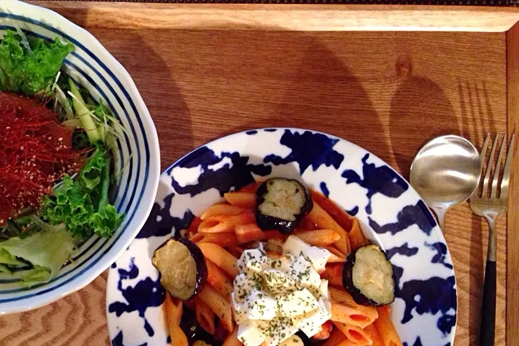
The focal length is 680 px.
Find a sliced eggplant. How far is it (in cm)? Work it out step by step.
Position in the image: (180, 267)
Edges: (169, 238), (191, 297)
Apparent size = √((191 − 169)² + (297 − 238)²) = 63 px
True size ≈ 3.8 cm
Depth = focal length × true size / apparent size = 680 × 3.8 / 63 = 41.0 cm
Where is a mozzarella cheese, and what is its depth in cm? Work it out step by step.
Position in the image: (280, 294)
Edges: (240, 341), (317, 249)
Apparent size = √((317 − 240)² + (341 − 249)²) = 120 px
True size ≈ 7.2 cm
Depth = focal length × true size / apparent size = 680 × 7.2 / 120 = 40.8 cm
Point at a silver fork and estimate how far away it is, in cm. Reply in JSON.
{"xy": [488, 209], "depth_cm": 44.1}
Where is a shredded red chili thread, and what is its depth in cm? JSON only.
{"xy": [2, 160], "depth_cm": 39.5}
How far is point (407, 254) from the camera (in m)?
0.425
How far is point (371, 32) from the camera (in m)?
0.450
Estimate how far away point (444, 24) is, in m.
0.447
